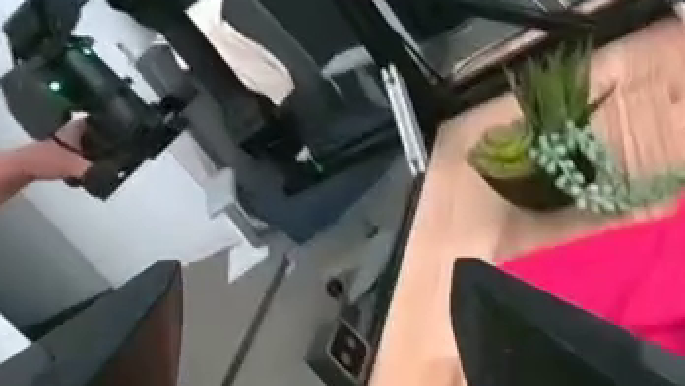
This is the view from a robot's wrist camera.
Seen from the camera, of the point at (506, 199) and the point at (109, 253) the further one is the point at (109, 253).
Measured from the camera, the point at (95, 245) is 4.00 m away.
Of the point at (245, 349) and the point at (308, 103), the more remote from the camera is the point at (245, 349).
As the crow flies, the point at (95, 245) to the point at (308, 103) is 2.52 m.
The point at (558, 367) lies at roughly 0.08 m from the camera.
Taking depth into account, the point at (245, 349) and the point at (506, 383) are 2.64 m apart.
